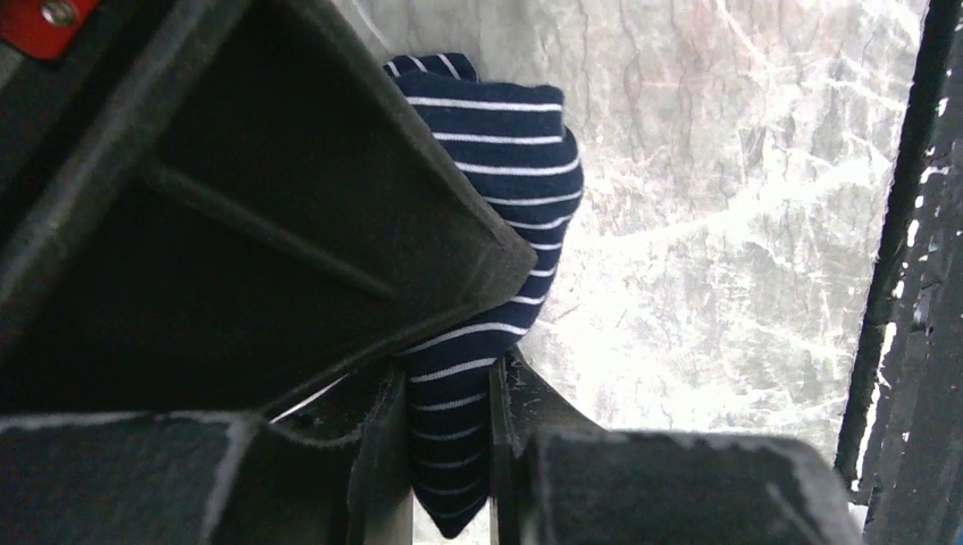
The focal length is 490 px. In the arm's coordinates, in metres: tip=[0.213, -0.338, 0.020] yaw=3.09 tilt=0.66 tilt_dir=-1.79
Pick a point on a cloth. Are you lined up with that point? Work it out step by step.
Cloth: pixel (496, 125)
Going straight down, the gripper lands at: (457, 321)
Gap right in the image ≈ 0.003 m
Gap up in the image ≈ 0.057 m
Image right, in the arm's axes = (cos(yaw), sin(yaw)) = (cos(3.09), sin(3.09)) = (-0.999, 0.052)
Image up, in the arm's axes = (-sin(yaw), cos(yaw)) = (-0.052, -0.999)
Move = gap right * image right + gap up * image up = 0.003 * (-0.999, 0.052) + 0.057 * (-0.052, -0.999) = (-0.006, -0.057) m
Target = tip + move = (0.213, -0.338) + (-0.006, -0.057) = (0.207, -0.395) m
Length of the move = sqrt((-0.006)^2 + (-0.057)^2) = 0.057 m
Lined up (within 0.02 m)? 0.057 >= 0.02, so no
